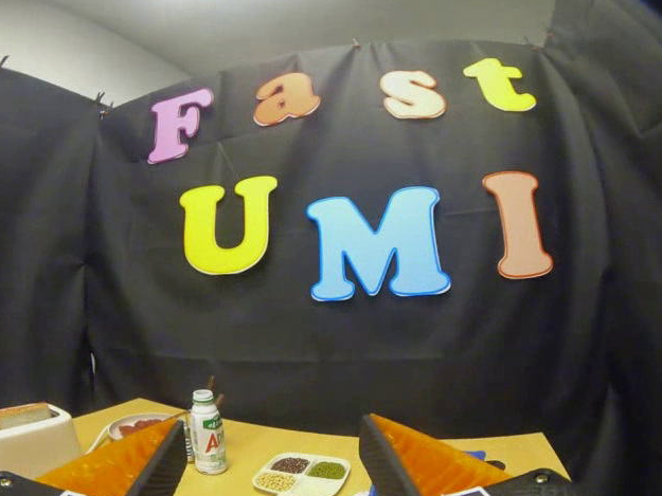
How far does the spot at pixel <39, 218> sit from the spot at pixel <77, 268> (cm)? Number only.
10.9
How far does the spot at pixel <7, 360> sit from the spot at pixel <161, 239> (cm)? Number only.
28.8
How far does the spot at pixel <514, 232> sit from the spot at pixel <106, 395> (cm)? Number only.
56.7
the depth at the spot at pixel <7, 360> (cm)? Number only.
27.3
